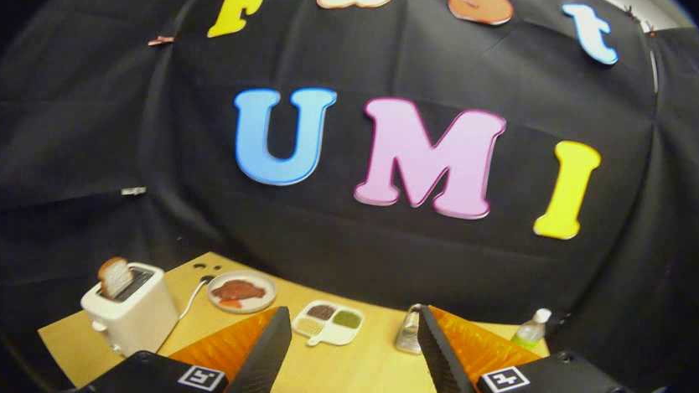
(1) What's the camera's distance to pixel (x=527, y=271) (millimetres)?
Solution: It's about 625 mm away.
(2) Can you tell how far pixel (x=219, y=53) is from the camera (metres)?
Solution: 0.769 m from the camera.
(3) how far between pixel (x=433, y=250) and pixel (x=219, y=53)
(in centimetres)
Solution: About 102.0 cm, straight-line.
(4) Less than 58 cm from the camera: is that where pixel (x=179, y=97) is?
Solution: No.
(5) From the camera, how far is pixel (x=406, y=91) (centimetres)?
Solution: Estimated at 63.3 cm.
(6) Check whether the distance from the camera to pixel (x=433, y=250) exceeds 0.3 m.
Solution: Yes.
